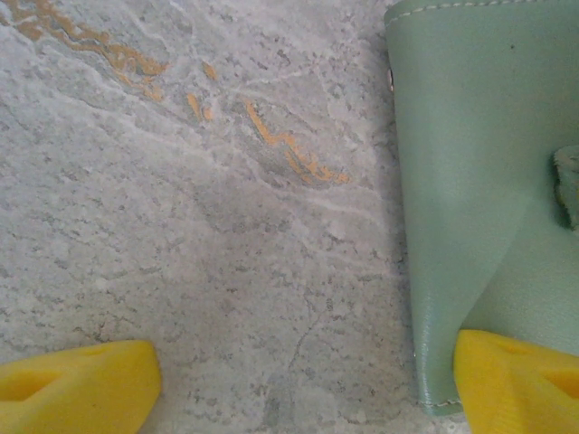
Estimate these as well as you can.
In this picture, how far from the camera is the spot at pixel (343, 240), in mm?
Around 95mm.
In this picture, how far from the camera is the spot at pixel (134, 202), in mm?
Around 89mm.
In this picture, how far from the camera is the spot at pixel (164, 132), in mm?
Around 89mm.
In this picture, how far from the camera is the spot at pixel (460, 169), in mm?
Around 83mm.
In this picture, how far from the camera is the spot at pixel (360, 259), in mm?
Around 96mm.
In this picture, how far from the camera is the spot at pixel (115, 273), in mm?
Around 89mm.
